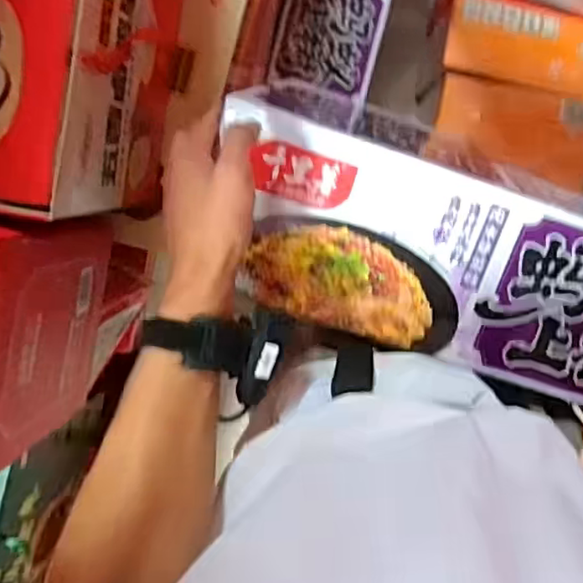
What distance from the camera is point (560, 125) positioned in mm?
948

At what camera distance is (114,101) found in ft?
2.009

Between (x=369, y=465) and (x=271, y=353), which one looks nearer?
(x=369, y=465)

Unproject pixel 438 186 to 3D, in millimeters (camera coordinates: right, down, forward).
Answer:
(126, -90, 507)

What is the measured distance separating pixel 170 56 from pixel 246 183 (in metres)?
0.382

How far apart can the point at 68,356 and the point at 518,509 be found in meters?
0.479

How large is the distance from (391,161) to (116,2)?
288 mm

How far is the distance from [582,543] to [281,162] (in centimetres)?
35.4

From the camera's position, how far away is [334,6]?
1.013m

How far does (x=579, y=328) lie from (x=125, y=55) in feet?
1.649

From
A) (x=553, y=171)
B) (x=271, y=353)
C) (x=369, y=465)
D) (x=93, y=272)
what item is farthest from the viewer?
(x=553, y=171)

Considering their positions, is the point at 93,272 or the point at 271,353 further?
the point at 93,272

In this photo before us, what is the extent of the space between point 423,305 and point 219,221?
0.210 meters

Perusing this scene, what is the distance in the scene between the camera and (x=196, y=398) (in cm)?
41.5

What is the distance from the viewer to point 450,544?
1.002ft

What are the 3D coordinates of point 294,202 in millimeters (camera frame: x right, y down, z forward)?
(5, -77, 529)

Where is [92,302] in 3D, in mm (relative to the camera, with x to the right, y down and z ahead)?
(-203, 10, 688)

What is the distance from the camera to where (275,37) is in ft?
3.371

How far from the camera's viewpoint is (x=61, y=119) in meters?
0.516

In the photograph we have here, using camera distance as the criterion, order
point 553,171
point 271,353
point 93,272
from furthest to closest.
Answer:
point 553,171 > point 93,272 > point 271,353

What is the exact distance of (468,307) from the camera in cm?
54.0

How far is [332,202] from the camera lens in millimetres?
524
